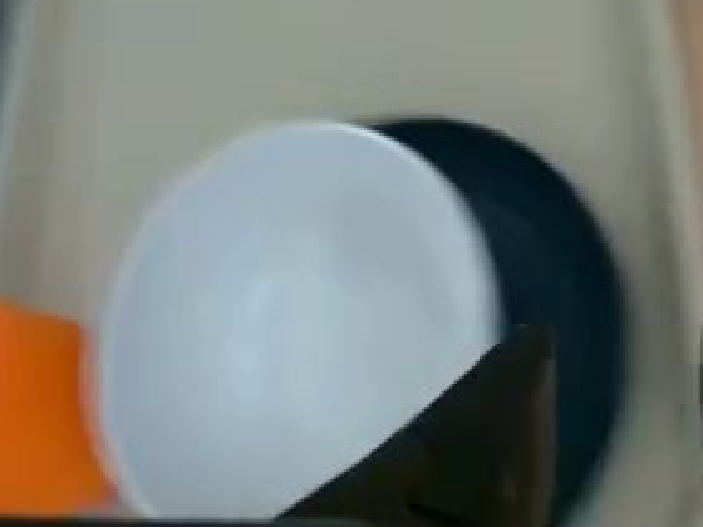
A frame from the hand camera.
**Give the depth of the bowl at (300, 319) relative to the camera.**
I'd say 345 mm.

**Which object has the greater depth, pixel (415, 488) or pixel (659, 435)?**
It's pixel (659, 435).

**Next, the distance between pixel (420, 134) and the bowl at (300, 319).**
Roughly 93 mm.

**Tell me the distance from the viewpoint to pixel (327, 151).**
Roughly 311 mm.

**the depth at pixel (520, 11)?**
Approximately 366 mm.

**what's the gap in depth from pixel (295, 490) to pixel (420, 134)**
Roughly 54 mm.

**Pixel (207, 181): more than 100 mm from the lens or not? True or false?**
true

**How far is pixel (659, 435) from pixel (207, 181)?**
Just about 193 mm.

